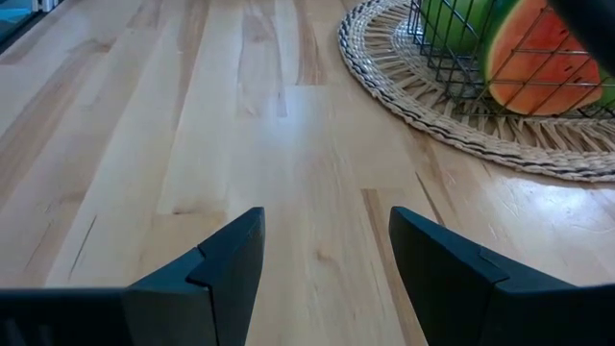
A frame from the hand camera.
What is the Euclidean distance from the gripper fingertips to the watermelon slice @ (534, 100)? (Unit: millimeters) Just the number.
240
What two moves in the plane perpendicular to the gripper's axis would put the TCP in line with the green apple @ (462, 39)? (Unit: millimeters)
right 144 and up 72
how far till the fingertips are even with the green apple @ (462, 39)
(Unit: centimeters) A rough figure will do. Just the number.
23
